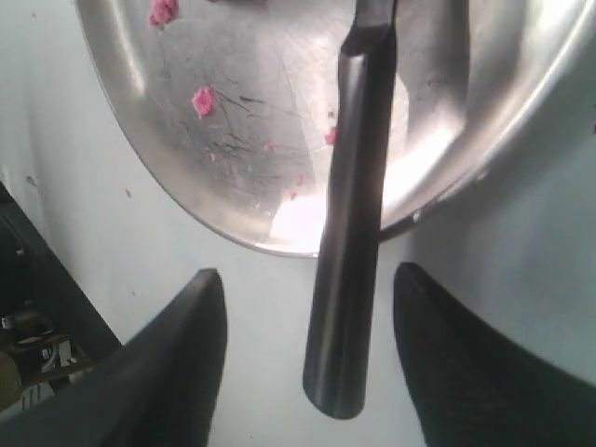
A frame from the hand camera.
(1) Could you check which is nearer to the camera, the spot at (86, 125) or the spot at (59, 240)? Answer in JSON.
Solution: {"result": "spot at (86, 125)"}
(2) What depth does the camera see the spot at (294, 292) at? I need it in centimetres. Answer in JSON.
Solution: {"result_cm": 21.5}
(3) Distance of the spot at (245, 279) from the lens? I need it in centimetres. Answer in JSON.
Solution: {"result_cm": 24.1}
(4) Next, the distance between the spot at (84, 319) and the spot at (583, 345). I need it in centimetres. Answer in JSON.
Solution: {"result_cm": 45.4}
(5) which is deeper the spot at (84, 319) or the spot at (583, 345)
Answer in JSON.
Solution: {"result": "spot at (84, 319)"}
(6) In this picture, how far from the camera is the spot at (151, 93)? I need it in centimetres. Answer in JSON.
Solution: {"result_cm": 24.2}
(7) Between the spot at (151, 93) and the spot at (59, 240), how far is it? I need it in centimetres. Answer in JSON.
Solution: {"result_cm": 29.2}
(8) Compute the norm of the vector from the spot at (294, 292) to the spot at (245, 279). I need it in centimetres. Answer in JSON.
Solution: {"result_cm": 3.7}
